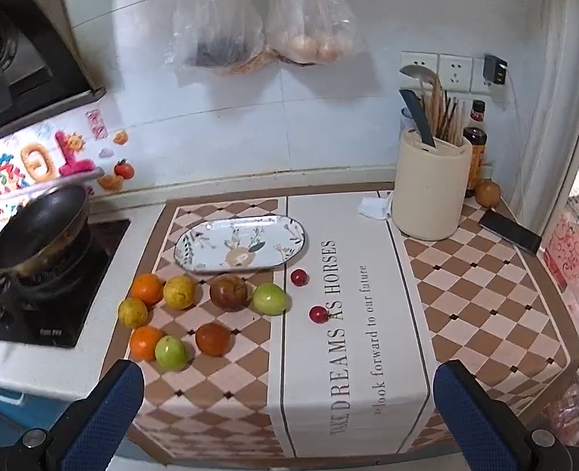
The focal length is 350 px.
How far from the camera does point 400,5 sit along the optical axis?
0.591 metres

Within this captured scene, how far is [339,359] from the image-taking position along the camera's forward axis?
1.734 ft

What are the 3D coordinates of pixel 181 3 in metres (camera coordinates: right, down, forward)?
(-0.190, -0.420, 0.505)

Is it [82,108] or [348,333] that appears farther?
[82,108]

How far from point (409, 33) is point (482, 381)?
0.691 metres

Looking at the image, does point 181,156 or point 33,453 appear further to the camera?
point 181,156

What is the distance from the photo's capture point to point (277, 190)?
899mm

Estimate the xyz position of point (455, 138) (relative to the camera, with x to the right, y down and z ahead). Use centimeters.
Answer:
(33.2, -19.9, 63.0)

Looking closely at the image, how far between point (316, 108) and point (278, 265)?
370 mm

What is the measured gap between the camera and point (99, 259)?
769mm

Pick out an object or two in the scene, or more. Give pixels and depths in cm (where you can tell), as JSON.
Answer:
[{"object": "cream utensil holder", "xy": [430, 192], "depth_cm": 63.7}, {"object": "phone", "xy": [509, 232], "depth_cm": 69.2}, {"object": "bottle", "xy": [476, 147]}]

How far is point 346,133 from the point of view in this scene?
2.660ft

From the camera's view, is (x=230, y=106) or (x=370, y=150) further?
(x=370, y=150)

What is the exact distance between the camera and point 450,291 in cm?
60.2

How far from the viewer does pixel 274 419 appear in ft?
1.637

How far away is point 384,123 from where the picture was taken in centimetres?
78.8

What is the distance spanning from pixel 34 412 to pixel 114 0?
1029 millimetres

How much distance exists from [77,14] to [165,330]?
0.735 m
